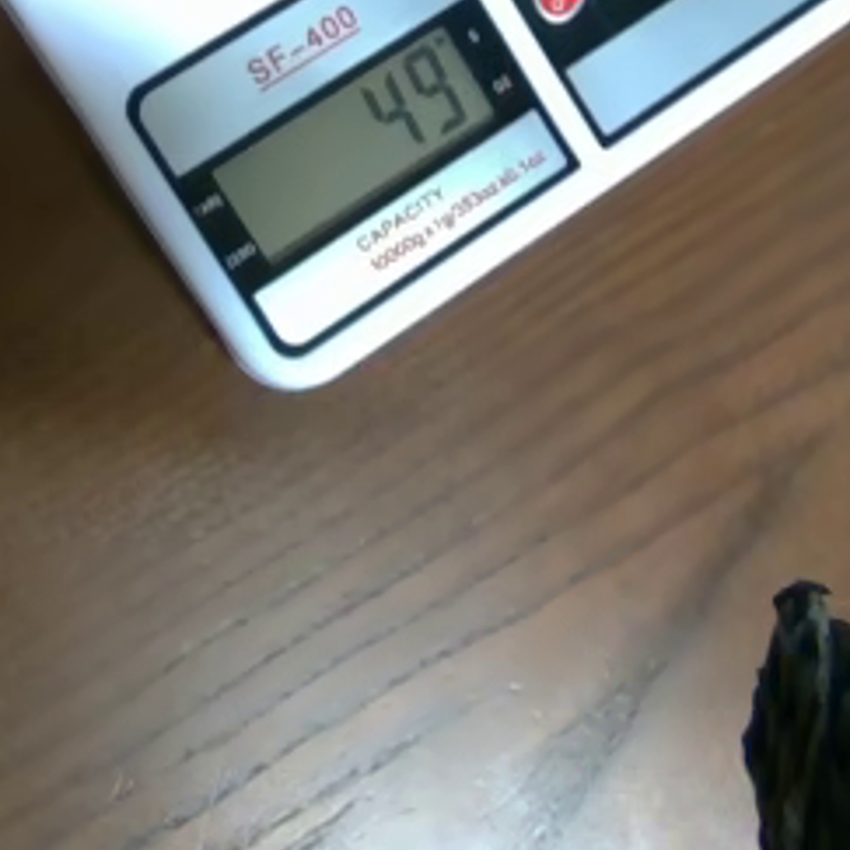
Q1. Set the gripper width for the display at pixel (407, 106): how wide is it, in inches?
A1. 0.8 in.

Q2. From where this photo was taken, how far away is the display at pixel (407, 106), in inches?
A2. 8.2 in.

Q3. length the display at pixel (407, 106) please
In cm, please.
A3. 5.1 cm.

